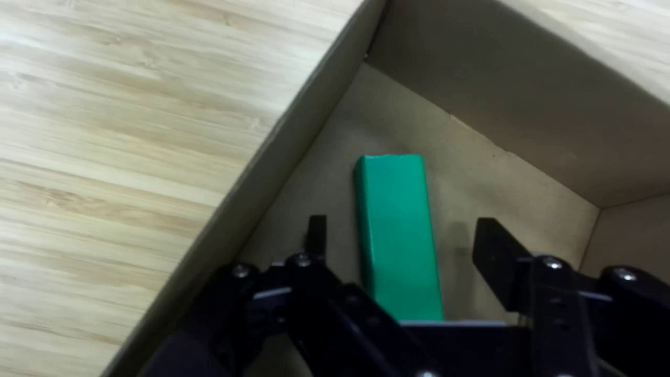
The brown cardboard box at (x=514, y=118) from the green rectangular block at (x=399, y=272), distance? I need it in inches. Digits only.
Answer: 3.5
